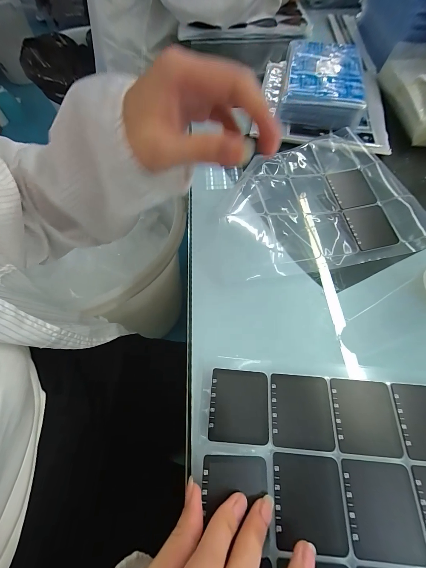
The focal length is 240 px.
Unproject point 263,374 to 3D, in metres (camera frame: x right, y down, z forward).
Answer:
(0.046, 0.083, 0.217)

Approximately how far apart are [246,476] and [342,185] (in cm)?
37.6

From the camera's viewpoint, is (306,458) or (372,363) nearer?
(306,458)

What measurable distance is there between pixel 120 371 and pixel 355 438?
307 mm

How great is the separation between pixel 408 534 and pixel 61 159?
0.387m

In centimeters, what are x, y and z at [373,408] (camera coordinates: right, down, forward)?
(13.7, 10.7, 20.5)

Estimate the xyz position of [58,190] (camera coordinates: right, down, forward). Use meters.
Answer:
(-0.142, -0.087, 0.220)

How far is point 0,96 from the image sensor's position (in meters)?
1.676

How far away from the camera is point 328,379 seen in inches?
8.45

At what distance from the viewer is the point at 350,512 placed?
0.570ft

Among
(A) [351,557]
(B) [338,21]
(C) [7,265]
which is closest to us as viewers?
(A) [351,557]

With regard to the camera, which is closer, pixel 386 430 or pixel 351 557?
pixel 351 557

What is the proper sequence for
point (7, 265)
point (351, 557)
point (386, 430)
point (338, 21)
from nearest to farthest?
point (351, 557), point (386, 430), point (7, 265), point (338, 21)

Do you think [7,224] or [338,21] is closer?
[7,224]

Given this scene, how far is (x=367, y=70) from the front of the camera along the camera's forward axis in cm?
45.5

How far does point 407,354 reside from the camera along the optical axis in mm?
226

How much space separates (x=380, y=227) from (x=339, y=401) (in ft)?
0.694

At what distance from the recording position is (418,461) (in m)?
0.187

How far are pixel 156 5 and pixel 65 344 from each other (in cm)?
78.6

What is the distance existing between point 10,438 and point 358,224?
1.387 ft

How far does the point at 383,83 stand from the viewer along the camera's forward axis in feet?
1.344

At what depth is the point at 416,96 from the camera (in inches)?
14.22

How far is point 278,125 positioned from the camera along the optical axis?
37.9cm
